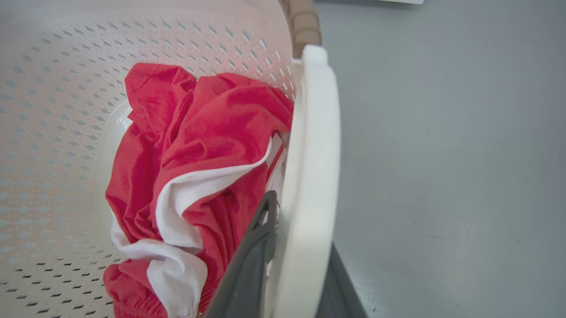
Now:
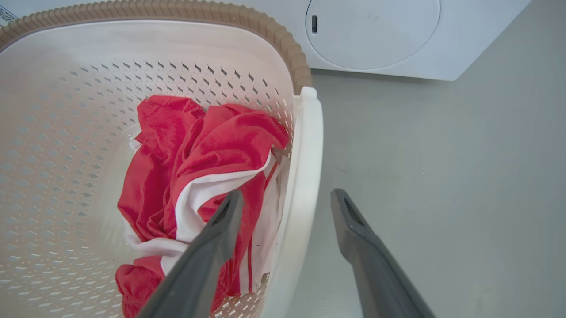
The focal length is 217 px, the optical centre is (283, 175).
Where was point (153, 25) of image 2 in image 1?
out of view
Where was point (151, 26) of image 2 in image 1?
out of view
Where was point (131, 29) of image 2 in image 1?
out of view
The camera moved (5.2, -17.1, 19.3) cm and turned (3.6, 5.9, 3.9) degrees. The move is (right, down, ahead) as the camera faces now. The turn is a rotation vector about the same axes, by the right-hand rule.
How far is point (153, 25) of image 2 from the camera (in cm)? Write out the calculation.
Match in image 1: out of view, so can't triangulate
Estimated depth ~ 15.9 cm
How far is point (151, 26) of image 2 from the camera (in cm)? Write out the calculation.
Match in image 1: out of view, so can't triangulate
Estimated depth ~ 16.0 cm
